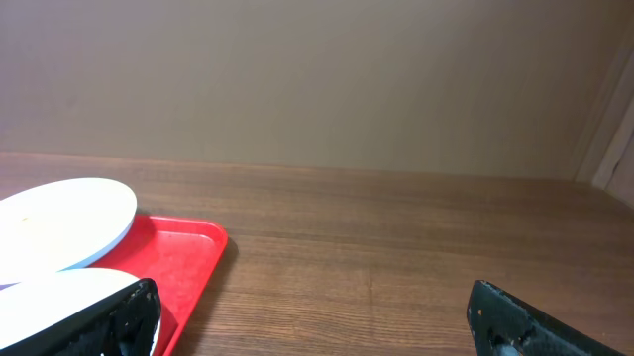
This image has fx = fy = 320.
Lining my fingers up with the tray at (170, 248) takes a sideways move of eighteen centimetres to the left.
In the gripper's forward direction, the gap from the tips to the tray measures twenty-four centimetres.
